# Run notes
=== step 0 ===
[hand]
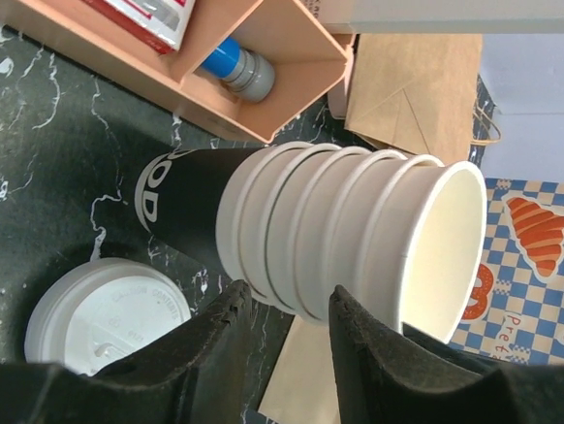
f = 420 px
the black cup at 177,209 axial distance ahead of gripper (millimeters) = 72
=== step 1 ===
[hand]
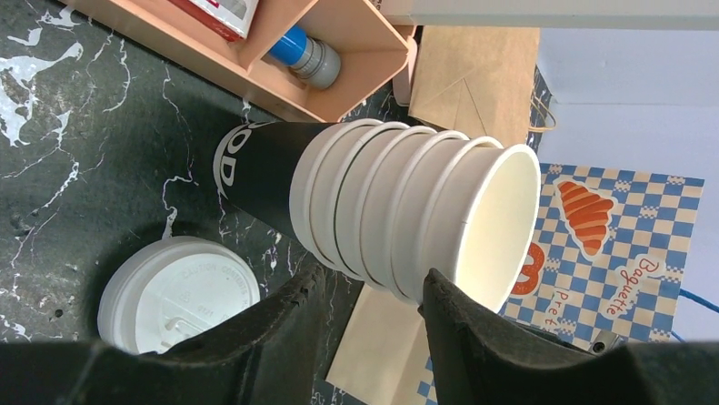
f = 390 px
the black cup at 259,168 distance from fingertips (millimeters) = 106
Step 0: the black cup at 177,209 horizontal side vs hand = left
